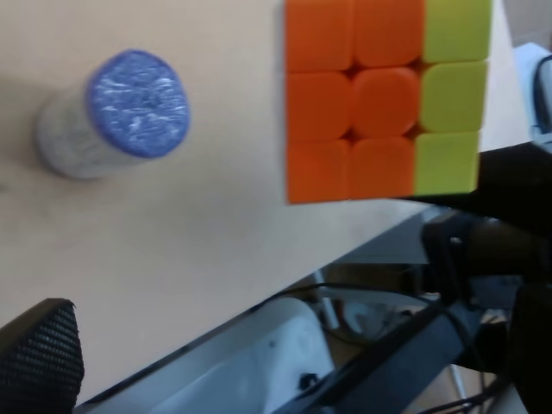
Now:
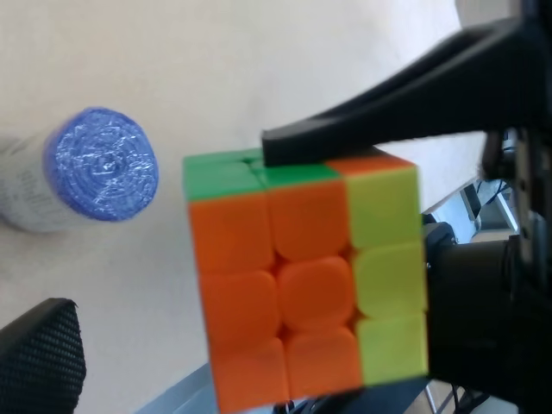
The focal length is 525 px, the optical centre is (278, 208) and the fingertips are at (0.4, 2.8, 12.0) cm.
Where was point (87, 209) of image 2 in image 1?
[121, 142]
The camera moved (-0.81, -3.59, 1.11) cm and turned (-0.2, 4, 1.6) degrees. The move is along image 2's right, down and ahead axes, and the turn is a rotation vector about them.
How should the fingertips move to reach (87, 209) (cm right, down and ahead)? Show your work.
In image 1: (121, 142)
Lens distortion: small
Without the rotation = (121, 142) rotated by (0.2, -4, -1.6) degrees = (78, 144)
Parallax in y = 144 − 209 = -65 px
Pixels from centre = 144 − 208 = -64 px
Depth = (focal length × move down − pixels from centre × move ahead) / parallax = (525 × (-3.59) − (-64) × 1.11) / (-65) = (-1884.75 − (-71.04)) / (-65) = -1813.71 / (-65) = 27.9 cm
Right of the camera = (x − centre x) × depth / focal length = (87 − 278) × 27.9 / 525 = -10.2 cm
Down from the camera = (y − centre y) × depth / focal length = (209 − 208) × 27.9 / 525 = 0.1 cm
From the fingertips = (right, down, depth) − fingertips = (-10.2, 0.1, 27.9) − (0.4, 2.8, 12.0) = (-10.6, -2.7, 15.9) cm
Between the fingers? no
